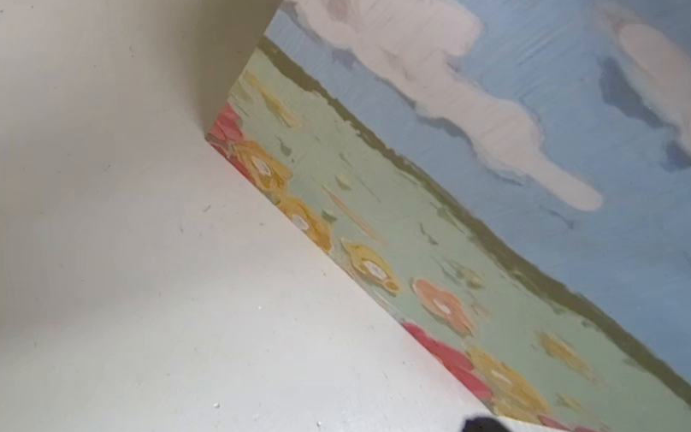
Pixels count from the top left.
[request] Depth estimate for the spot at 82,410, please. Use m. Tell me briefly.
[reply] The distance from the camera to the spot at 82,410 is 0.265 meters.
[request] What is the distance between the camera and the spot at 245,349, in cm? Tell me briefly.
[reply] Along the camera's viewing axis, the spot at 245,349 is 30.3 centimeters out.
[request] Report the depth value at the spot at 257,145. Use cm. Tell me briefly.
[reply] The spot at 257,145 appears at a camera distance of 27.7 centimeters.
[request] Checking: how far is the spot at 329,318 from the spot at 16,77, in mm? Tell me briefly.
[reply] The estimated distance from the spot at 16,77 to the spot at 329,318 is 210 millimeters.
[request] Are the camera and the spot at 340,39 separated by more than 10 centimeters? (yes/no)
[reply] yes
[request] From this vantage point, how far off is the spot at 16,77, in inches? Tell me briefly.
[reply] In camera coordinates, the spot at 16,77 has a depth of 10.8 inches.
